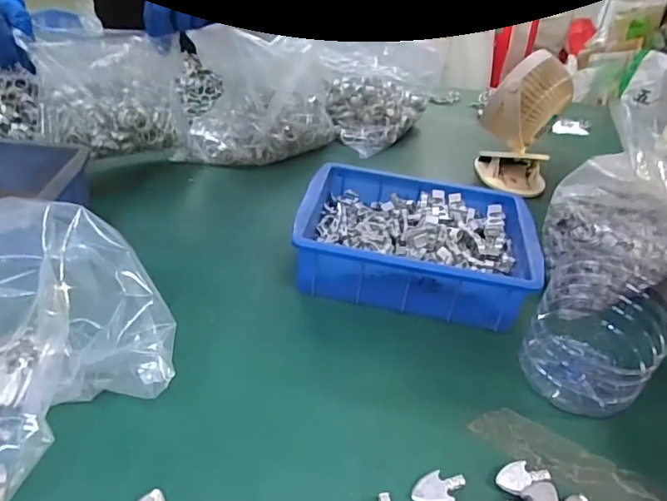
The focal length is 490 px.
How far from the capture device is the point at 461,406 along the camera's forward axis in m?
0.420

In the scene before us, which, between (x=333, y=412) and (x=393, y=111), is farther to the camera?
(x=393, y=111)

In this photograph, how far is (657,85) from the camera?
5.962 feet

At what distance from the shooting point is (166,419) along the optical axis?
15.18 inches

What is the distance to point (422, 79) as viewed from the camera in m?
0.864

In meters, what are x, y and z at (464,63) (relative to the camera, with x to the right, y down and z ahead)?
(0.618, -0.881, 2.332)

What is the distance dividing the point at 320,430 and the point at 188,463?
0.336ft

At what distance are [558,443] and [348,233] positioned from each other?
0.914ft

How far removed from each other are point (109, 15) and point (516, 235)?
102.3 centimetres

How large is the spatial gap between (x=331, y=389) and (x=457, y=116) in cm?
76.1

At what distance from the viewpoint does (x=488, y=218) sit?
54.2 centimetres

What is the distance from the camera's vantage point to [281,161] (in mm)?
745

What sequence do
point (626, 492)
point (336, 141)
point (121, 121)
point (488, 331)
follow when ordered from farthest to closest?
point (336, 141)
point (121, 121)
point (488, 331)
point (626, 492)

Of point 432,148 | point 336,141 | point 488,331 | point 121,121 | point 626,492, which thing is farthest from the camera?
point 432,148

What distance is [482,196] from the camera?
58.2cm

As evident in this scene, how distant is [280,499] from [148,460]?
0.324 feet

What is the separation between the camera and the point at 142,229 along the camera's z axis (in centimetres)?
58.6

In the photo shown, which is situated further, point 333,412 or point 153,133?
point 153,133

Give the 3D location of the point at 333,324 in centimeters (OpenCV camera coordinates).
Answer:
(0.0, 7.2, 48.4)

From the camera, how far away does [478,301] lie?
47.8 cm

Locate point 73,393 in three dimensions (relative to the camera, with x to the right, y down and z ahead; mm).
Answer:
(-198, 109, 376)

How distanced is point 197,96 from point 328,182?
42.6 cm

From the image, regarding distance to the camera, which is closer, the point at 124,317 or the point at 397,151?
the point at 124,317
